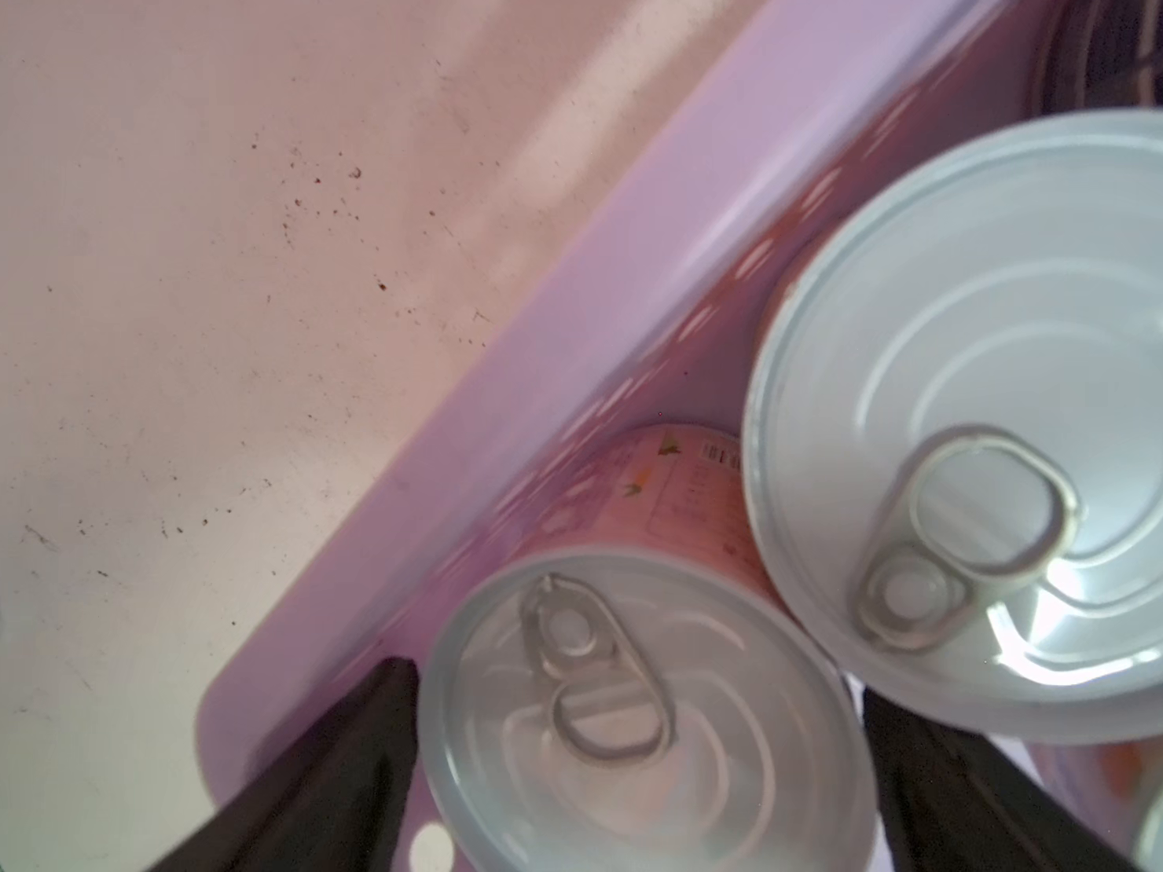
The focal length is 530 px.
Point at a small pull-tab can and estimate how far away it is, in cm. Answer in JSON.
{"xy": [698, 786], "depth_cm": 8.6}
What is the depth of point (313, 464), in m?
0.169
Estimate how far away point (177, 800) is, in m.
0.217
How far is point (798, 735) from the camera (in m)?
0.081
